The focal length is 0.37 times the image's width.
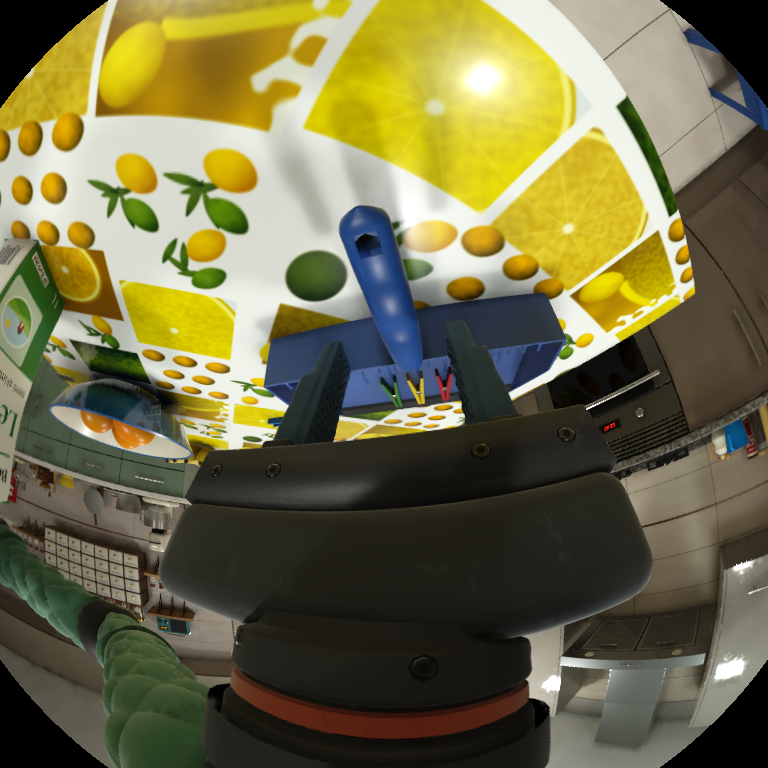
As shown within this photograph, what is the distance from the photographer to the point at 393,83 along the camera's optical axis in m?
0.074

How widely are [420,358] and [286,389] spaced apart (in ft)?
0.444

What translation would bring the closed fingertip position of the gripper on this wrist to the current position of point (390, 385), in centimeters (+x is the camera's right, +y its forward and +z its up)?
(0.2, 18.4, -2.2)

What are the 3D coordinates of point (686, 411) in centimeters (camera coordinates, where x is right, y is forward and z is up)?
(101.1, 56.1, -9.2)

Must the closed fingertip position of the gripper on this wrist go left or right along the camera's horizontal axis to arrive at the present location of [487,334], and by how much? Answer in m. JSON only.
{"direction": "right", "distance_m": 0.069}

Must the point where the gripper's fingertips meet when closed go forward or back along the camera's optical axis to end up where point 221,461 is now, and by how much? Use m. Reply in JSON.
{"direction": "back", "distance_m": 0.078}

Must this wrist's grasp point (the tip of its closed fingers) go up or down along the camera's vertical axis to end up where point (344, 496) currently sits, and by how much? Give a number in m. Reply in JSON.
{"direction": "down", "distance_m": 0.044}

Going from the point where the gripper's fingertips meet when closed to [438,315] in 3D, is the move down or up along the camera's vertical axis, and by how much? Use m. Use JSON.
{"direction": "up", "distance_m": 0.033}

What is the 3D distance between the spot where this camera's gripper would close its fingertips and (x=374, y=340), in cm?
6.7

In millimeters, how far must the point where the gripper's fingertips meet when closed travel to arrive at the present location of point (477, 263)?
91

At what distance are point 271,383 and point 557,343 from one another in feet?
0.764

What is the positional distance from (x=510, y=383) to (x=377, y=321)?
268 millimetres

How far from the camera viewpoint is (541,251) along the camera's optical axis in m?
0.164

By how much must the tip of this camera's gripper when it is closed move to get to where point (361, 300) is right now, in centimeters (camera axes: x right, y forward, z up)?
(-2.3, 5.8, 4.3)

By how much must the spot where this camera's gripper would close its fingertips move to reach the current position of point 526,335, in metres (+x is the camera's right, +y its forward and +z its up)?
(0.098, 0.038, 0.016)

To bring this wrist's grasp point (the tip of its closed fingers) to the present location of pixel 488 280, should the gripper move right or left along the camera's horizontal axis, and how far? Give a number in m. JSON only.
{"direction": "right", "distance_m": 0.072}

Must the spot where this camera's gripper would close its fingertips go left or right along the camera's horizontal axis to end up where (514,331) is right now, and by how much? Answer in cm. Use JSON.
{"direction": "right", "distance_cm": 9.0}

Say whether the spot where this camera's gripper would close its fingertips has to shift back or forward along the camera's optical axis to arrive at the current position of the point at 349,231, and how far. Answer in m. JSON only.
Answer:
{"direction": "back", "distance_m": 0.058}

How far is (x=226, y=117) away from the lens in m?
0.076

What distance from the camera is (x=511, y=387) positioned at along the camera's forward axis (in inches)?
14.01
